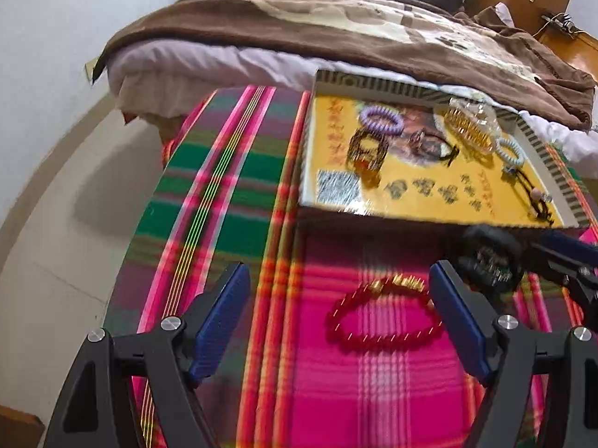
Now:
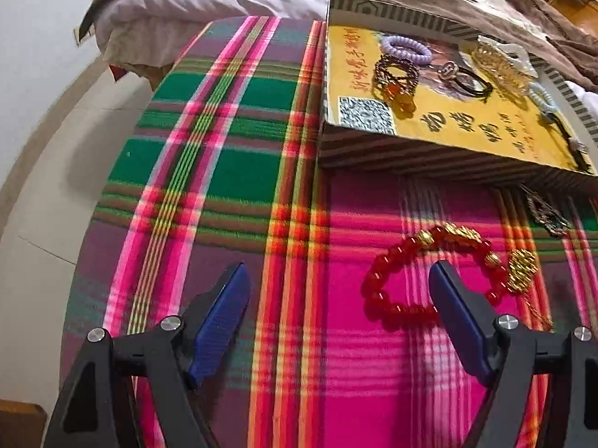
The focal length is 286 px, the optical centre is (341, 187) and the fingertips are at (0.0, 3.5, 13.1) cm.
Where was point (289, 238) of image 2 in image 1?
[274, 284]
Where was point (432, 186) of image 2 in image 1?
[388, 245]
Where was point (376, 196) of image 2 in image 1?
[341, 253]
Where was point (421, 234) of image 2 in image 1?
[372, 284]
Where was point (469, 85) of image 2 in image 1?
[435, 150]
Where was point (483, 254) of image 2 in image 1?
[426, 299]
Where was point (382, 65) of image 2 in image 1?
[357, 138]
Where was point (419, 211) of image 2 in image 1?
[375, 265]
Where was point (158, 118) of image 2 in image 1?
[173, 184]
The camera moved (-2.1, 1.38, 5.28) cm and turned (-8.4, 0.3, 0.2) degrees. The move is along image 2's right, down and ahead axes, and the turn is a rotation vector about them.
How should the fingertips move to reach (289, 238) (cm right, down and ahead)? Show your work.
Same point in image 1: (274, 284)
Lens distortion: too large to triangulate
Depth by eye ≈ 13.8 cm
Right of the camera = (x − centre x) × depth ÷ focal length = (289 − 341) × 13.8 ÷ 286 = -2.5 cm
Down from the camera = (y − centre y) × depth ÷ focal length = (238 − 187) × 13.8 ÷ 286 = 2.5 cm
Offset = (right, down, depth) − fingertips = (-2.5, 2.5, 13.8) − (0.0, 3.5, 13.1) = (-2.5, -1.0, 0.7) cm
Between the fingers? maybe
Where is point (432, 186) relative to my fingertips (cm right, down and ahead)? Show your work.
Same point in image 1: (388, 245)
Lens distortion: small
Without the rotation = (388, 245) rotated by (8.4, -0.3, -0.2) degrees = (386, 202)
Parallax in x = 386 − 432 = -46 px
Pixels from centre = 386 − 341 = 45 px
Depth = (focal length × move right − pixels from centre × move ahead) ÷ parallax = (286 × (-2.1) − 45 × 5.28) ÷ (-46) = (-600.6 − 237.6) ÷ (-46) = -838.2 ÷ (-46) = 18.2 cm
Right of the camera ≈ 6.1 cm
Down from the camera ≈ -0.1 cm
Offset = (right, down, depth) − fingertips = (6.1, -0.1, 18.2) − (0.0, 3.5, 13.1) = (6.1, -3.6, 5.1) cm
Between the fingers? no
